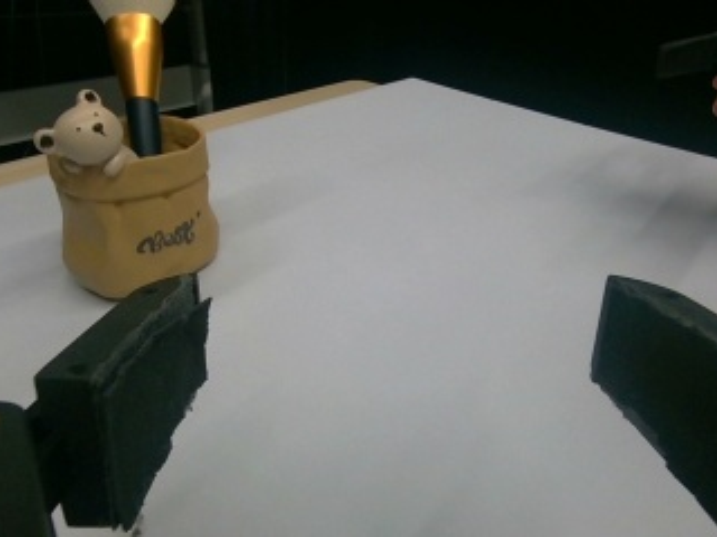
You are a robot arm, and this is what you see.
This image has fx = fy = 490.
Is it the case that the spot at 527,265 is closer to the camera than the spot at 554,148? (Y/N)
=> Y.
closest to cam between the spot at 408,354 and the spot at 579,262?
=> The spot at 408,354.
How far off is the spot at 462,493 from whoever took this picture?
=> 0.193 metres.
